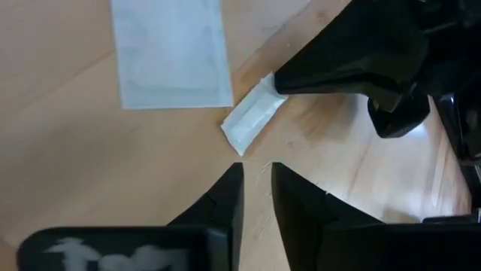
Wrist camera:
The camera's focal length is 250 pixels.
Depth aside, aligning with the strip needs a move of 0.003 m to the left and 0.011 m up.
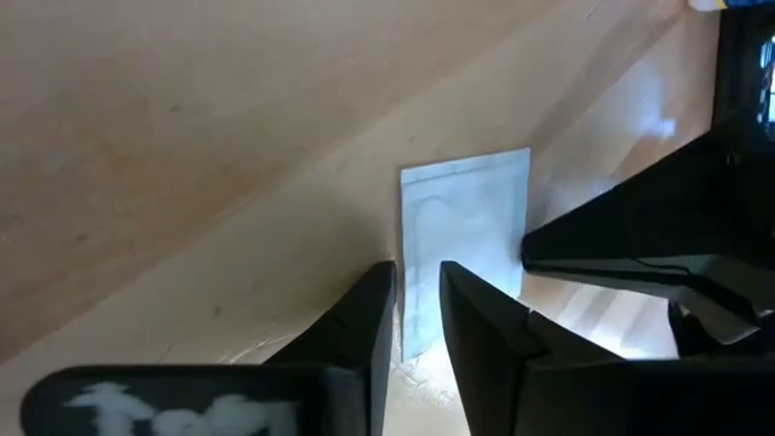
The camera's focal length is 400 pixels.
Depth aside, aligning with the packet located at (466, 230) needs a move of 0.015 m to the right and 0.007 m up.
